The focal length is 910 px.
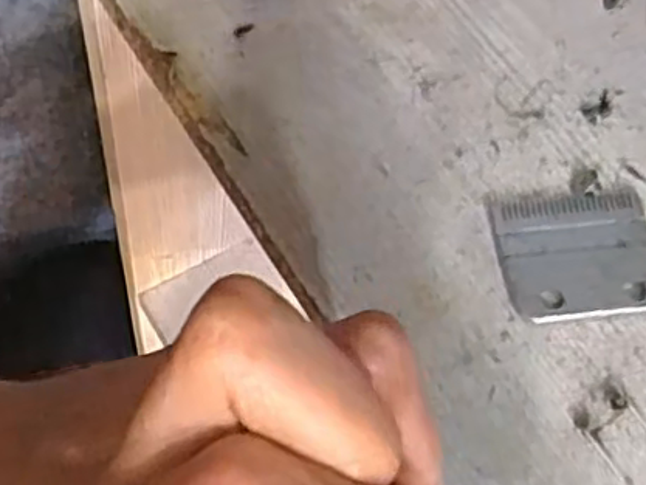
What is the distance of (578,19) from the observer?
318mm

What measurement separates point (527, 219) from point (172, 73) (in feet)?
0.396

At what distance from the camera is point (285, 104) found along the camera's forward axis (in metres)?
0.292

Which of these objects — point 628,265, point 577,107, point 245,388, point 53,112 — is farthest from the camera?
point 53,112

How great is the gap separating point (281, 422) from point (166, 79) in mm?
184

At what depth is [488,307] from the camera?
26.7 cm

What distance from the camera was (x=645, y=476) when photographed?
0.248m

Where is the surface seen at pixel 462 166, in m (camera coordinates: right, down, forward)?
(0.043, -0.023, 0.287)

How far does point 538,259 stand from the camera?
0.895 feet

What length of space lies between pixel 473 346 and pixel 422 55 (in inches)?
4.04

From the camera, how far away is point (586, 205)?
28.2cm

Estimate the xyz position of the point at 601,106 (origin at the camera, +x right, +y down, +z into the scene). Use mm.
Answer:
(89, -43, 305)

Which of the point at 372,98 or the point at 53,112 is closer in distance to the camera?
the point at 372,98

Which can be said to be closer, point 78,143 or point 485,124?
point 485,124

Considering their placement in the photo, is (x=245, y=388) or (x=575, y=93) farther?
(x=575, y=93)

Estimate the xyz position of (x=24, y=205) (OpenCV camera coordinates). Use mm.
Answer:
(-224, -28, 661)

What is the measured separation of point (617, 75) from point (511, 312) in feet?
0.314

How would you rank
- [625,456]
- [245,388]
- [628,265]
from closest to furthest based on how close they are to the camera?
[245,388] < [625,456] < [628,265]

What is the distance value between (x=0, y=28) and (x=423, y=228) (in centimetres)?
34.5

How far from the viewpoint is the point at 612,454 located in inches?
9.78

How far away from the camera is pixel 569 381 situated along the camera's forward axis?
25.9cm

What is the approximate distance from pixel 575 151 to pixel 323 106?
0.081m

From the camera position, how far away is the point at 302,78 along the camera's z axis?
0.977 feet
